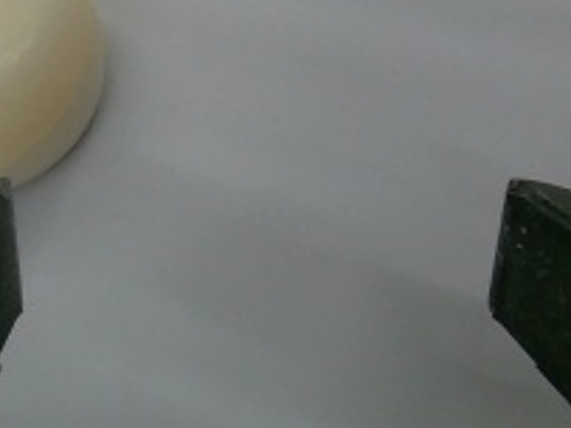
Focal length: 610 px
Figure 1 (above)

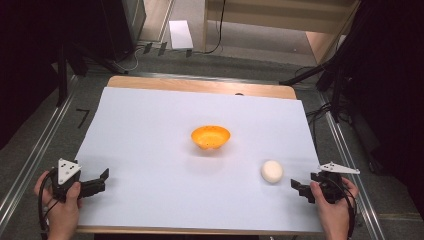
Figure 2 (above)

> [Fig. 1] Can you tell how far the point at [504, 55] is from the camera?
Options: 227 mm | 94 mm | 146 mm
146 mm
